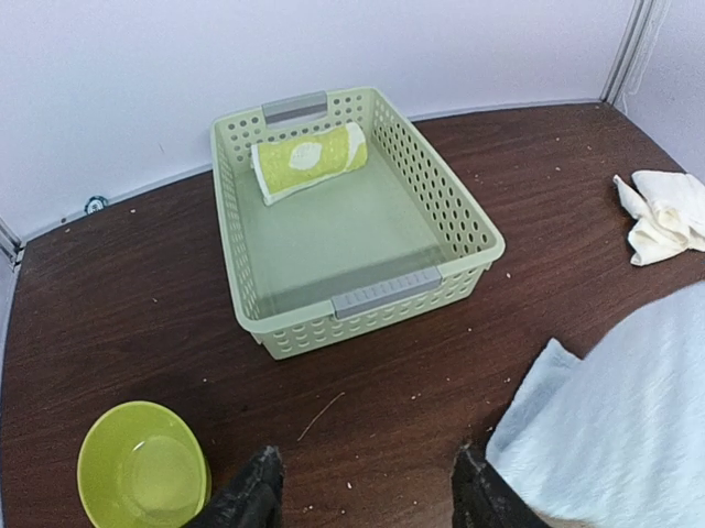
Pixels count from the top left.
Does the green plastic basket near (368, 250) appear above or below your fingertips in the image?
Above.
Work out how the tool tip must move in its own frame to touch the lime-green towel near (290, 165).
Left by 8.3cm, up by 3.6cm and forward by 33.9cm.
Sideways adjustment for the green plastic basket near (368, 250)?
Right by 0.2cm.
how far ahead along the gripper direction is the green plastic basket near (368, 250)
About 28.9cm.
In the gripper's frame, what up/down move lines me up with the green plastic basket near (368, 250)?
Down by 4.5cm.
